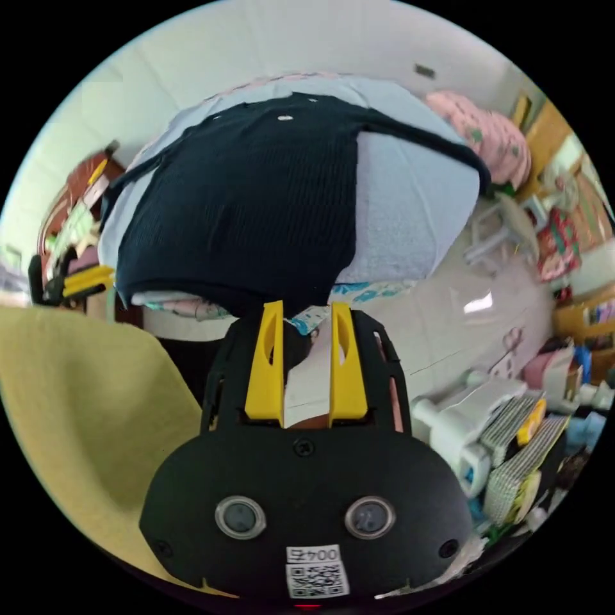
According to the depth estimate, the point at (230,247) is 24 centimeters from the camera.
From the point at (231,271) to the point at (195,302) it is 8 centimeters.
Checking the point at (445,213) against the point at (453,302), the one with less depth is the point at (445,213).
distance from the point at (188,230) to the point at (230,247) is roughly 11 centimeters
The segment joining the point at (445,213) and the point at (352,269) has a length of 23 centimeters.
